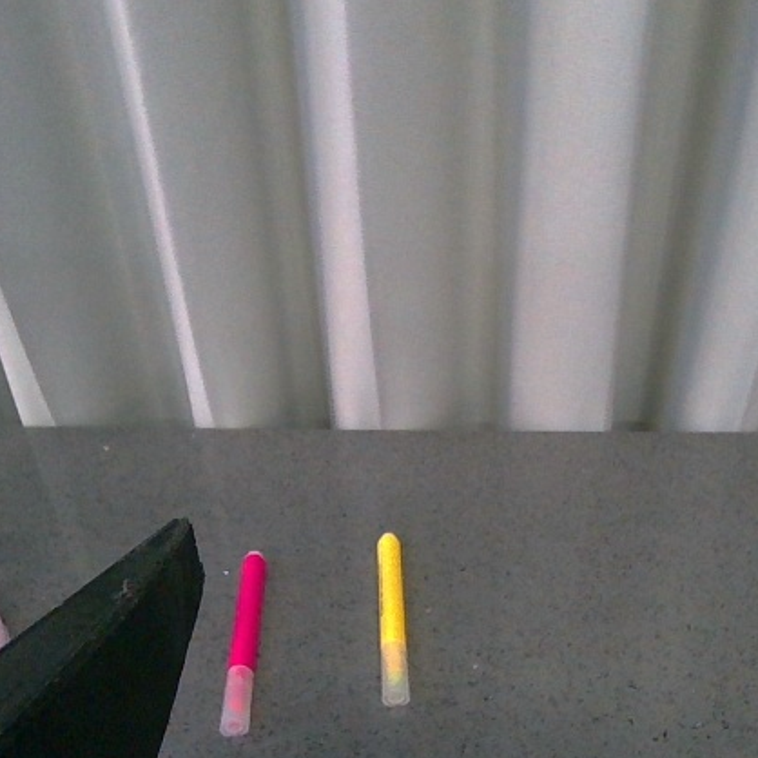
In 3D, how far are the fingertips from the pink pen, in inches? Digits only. 15.4
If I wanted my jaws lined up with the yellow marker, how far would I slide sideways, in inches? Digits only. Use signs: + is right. -1.1
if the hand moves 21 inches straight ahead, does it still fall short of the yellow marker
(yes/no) no
